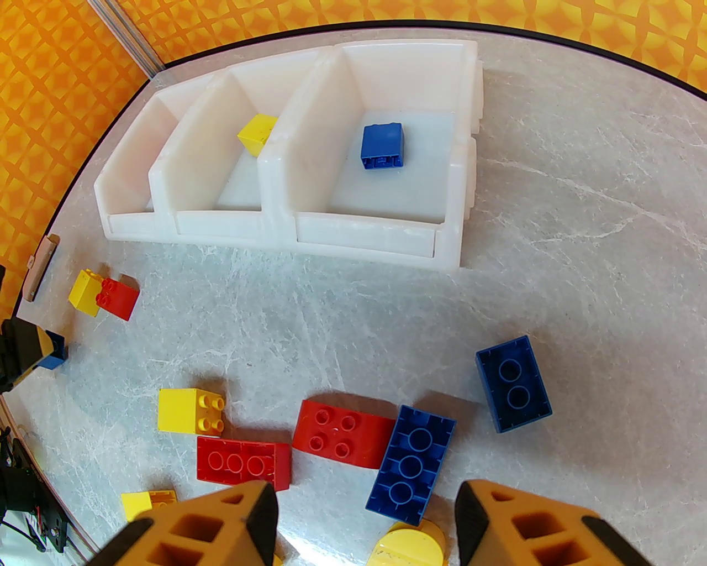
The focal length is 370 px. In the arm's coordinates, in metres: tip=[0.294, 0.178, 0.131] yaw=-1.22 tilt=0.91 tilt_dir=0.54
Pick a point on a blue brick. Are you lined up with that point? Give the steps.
Blue brick: at (509, 372)
Going straight down, the gripper lands at: (408, 470)
Offset right in the image ≈ 0.059 m
Offset up in the image ≈ 0.051 m
Image right, in the arm's axes = (cos(yaw), sin(yaw)) = (cos(-1.22), sin(-1.22)) = (0.344, -0.939)
Image up, in the arm's axes = (-sin(yaw), cos(yaw)) = (0.939, 0.344)
Move = offset right × image right + offset up × image up = 0.059 × (0.344, -0.939) + 0.051 × (0.939, 0.344) = (0.068, -0.038) m
New position = tip + move = (0.294, 0.178) + (0.068, -0.038) = (0.362, 0.140) m
Length of the move = √(0.068² + (-0.038)²) = 0.078 m
Lined up (within 0.02 m)? 0.078 ≥ 0.02, so no
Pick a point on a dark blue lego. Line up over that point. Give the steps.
Dark blue lego: at (401, 492)
Going straight down, the gripper lands at: (408, 470)
Offset right in the image ≈ -0.005 m
Offset up in the image ≈ -0.013 m
Image right, in the arm's axes = (cos(yaw), sin(yaw)) = (cos(-1.22), sin(-1.22)) = (0.344, -0.939)
Image up, in the arm's axes = (-sin(yaw), cos(yaw)) = (0.939, 0.344)
Move = offset right × image right + offset up × image up = -0.005 × (0.344, -0.939) + (-0.013) × (0.939, 0.344) = (-0.014, 0.000) m
New position = tip + move = (0.294, 0.178) + (-0.014, 0.000) = (0.280, 0.178) m
Length of the move = √((-0.014)² + 0.000²) = 0.014 m
Already lined up (within 0.02 m)? 0.014 < 0.02, so yes
